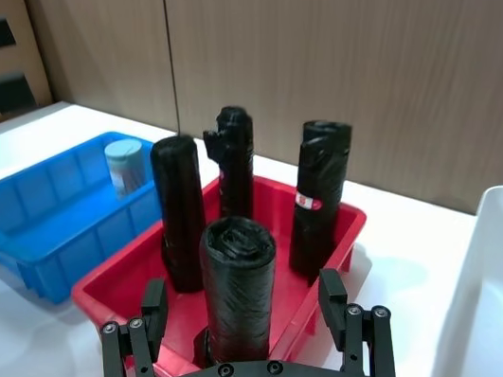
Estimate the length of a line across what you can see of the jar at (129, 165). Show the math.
True size ≈ 4.7 cm
Edge pixels: (109, 171), (144, 162)
Size in the image = √((144 − 109)² + (171 − 162)²) = 36 px
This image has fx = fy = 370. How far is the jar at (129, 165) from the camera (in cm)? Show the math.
Depth = focal length × true size / size in the image = 370 × 4.7 / 36 = 48.3 cm
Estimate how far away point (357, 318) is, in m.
0.134
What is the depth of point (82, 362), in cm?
32.9
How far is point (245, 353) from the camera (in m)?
0.244
